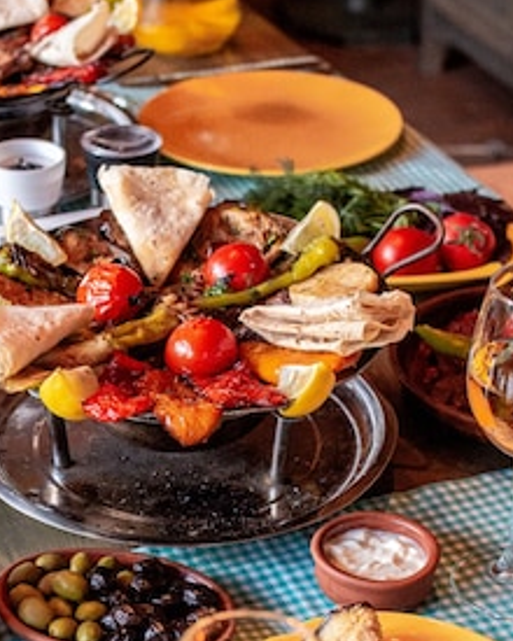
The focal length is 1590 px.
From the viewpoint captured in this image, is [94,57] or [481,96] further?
[481,96]

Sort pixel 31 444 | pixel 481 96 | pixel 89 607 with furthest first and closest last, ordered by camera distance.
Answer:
pixel 481 96, pixel 31 444, pixel 89 607

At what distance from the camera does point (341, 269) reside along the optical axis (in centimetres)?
139

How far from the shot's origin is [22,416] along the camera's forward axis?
146cm

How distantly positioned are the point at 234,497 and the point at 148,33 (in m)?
1.17

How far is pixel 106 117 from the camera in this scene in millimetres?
2068

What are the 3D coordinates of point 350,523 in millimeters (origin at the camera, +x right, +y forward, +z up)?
(77, 1288, -164)

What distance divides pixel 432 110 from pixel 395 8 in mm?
536

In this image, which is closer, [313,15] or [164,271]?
[164,271]

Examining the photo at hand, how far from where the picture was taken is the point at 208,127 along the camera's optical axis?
209 centimetres

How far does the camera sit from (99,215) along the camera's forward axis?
1.51 m

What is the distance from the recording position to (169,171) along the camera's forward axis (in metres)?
1.54

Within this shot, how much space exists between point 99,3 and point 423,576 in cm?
105

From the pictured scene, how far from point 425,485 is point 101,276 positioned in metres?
0.34

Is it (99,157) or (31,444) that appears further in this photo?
(99,157)

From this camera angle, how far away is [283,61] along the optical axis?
2.37m

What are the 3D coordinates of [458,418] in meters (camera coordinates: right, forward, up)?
(0.18, 1.45, -0.09)

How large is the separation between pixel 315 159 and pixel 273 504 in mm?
772

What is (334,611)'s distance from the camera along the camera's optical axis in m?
1.18

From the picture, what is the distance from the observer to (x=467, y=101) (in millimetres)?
4487

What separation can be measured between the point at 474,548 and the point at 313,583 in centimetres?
15

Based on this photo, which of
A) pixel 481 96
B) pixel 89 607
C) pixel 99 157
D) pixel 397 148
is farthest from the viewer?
pixel 481 96

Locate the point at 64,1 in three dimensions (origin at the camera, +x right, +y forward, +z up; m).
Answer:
(-0.25, 2.07, 0.41)
